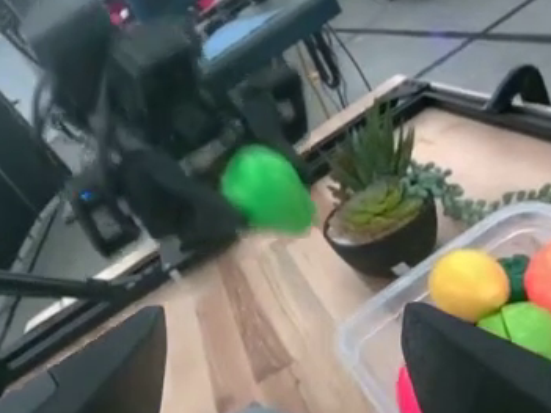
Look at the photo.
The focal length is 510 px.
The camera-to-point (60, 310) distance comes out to 30.5 in.
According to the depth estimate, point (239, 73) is 42.0 in from the camera.
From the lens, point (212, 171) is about 13.8 in away.
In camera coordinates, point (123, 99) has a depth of 13.6 in.
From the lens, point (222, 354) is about 19.9 in away.
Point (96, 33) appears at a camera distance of 13.6 in.
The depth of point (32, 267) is 155.4 in.
